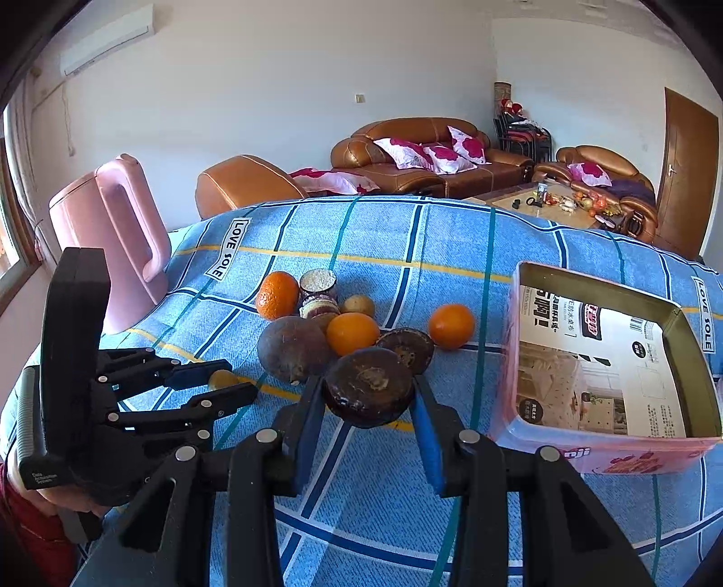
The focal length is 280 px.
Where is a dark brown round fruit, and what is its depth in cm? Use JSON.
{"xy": [367, 388], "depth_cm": 10.6}
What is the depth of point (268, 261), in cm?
31.3
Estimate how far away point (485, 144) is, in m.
2.679
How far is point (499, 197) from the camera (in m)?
1.392
